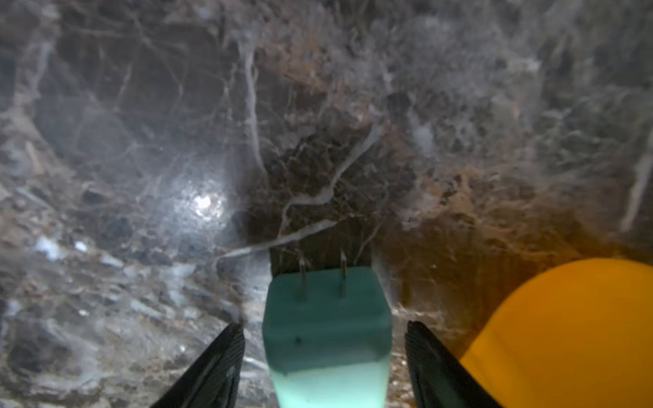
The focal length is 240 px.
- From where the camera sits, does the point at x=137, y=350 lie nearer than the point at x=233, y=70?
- No.
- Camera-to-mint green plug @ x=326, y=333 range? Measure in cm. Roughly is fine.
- The picture puts the mint green plug @ x=326, y=333 at a depth of 7 cm.
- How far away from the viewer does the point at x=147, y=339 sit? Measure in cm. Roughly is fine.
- The picture puts the point at x=147, y=339 at a depth of 10 cm.
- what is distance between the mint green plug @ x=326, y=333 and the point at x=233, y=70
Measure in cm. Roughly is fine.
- distance from the mint green plug @ x=326, y=333 to the point at x=233, y=70 is roughly 8 cm
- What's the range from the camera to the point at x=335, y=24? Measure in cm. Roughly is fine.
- From where the picture was taken, the point at x=335, y=24 is about 6 cm away.
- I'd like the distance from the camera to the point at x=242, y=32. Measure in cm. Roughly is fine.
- From the look of it, the point at x=242, y=32 is 6 cm from the camera.
